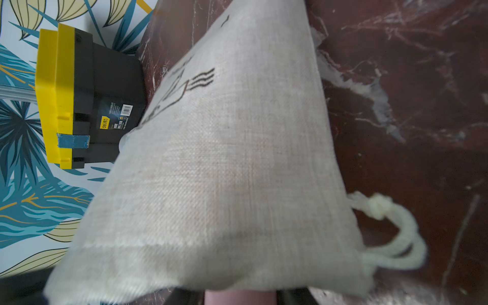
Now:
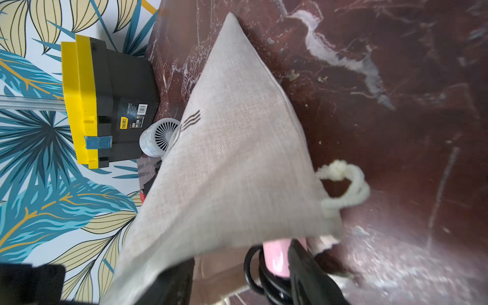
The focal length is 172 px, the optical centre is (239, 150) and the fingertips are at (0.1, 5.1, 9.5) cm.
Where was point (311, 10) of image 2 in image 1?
[315, 25]
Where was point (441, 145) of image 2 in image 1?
[459, 190]
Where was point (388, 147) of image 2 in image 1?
[396, 184]
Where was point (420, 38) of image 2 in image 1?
[437, 67]
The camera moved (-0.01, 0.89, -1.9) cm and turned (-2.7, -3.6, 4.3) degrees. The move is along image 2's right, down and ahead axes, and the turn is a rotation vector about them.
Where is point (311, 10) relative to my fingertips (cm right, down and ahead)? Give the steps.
Match in image 1: (315, 25)
Lens distortion: small
Corrected for the turn = (315, 25) rotated by (2.7, 3.6, -4.3) degrees = (321, 2)
Shift in x = 321 - 311 = 10 px
Pixels from centre = 321 - 239 = 82 px
Depth = (focal length * move right - pixels from centre * move ahead) / shift = (172 * (-0.01) - 82 * (-1.9)) / 10 = (-1.72 - (-155.8)) / 10 = 154.08 / 10 = 15.4 cm
Right of the camera: about 6.5 cm
Down from the camera: about -11.7 cm
Offset = (right, down, depth) - fingertips = (6.5, -11.7, 15.4) - (0.1, 5.1, 9.5) = (6.4, -16.8, 5.9) cm
If I closed now, would that point be between the fingertips? no
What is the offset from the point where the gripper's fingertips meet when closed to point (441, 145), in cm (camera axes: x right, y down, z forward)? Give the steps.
Match in image 1: (459, 190)
Lens distortion: small
Corrected for the turn = (459, 190) rotated by (2.7, 3.6, -4.3) degrees = (490, 166)
Shift in x = 490 - 441 = 49 px
Pixels from centre = 490 - 239 = 251 px
Depth = (focal length * move right - pixels from centre * move ahead) / shift = (172 * (-0.01) - 251 * (-1.9)) / 49 = (-1.72 - (-476.9)) / 49 = 475.18 / 49 = 9.7 cm
Right of the camera = (x - centre x) * depth / focal length = (441 - 239) * 9.7 / 172 = 11.4 cm
Down from the camera = (y - centre y) * depth / focal length = (145 - 150) * 9.7 / 172 = -0.3 cm
Offset = (right, down, depth) - fingertips = (11.4, -0.3, 9.7) - (0.1, 5.1, 9.5) = (11.3, -5.4, 0.2) cm
If I closed now, would that point be between the fingertips? no
